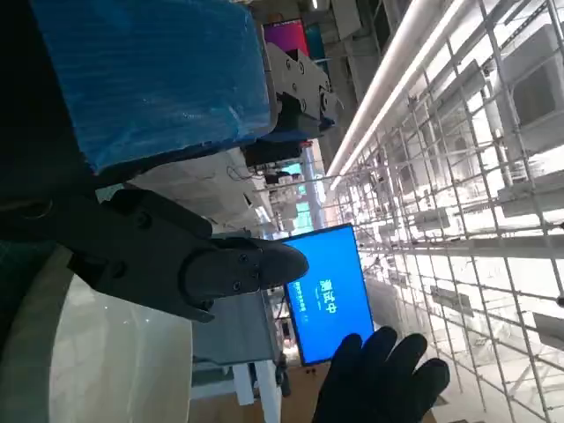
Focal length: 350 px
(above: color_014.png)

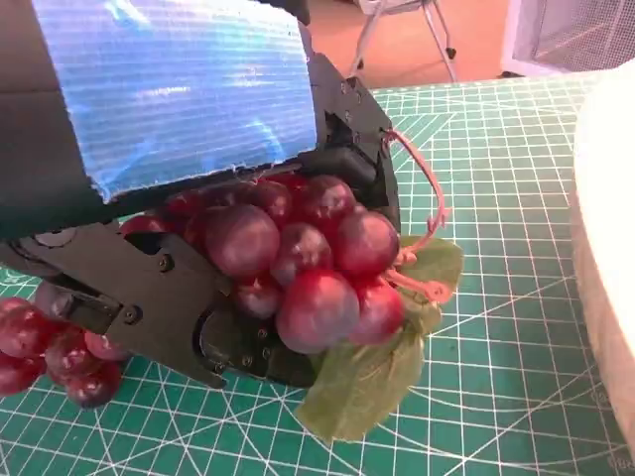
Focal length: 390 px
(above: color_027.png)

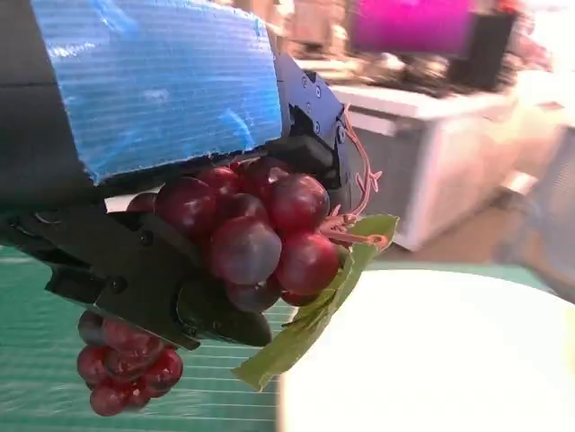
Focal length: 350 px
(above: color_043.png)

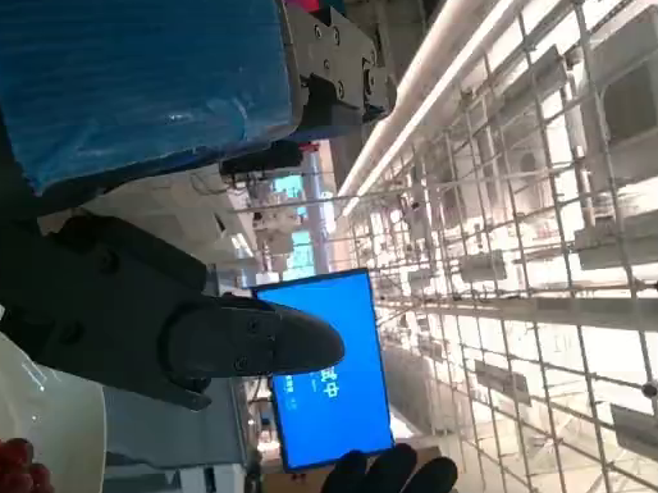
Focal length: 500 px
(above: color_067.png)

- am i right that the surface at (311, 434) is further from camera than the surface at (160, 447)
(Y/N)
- Y
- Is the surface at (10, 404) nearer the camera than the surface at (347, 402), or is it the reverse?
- the surface at (10, 404)
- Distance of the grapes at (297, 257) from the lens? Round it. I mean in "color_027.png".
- approx. 0.1 m
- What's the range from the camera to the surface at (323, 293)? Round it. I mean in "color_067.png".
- approx. 1.4 m
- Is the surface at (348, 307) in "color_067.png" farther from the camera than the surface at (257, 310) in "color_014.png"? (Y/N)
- Y
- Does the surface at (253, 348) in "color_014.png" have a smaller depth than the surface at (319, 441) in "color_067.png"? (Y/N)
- Y
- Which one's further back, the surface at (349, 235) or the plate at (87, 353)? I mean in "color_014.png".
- the surface at (349, 235)
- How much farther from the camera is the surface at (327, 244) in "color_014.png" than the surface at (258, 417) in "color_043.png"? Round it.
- 1.2 m
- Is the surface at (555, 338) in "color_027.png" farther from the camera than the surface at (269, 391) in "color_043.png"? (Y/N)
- N
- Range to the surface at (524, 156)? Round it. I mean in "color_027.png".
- approx. 0.2 m
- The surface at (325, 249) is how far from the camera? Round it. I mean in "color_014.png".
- approx. 1.4 m
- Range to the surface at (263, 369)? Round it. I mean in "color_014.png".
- approx. 1.2 m
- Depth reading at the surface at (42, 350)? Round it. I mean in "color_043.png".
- approx. 0.3 m
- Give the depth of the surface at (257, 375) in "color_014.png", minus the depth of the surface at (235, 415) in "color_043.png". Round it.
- 1.0 m
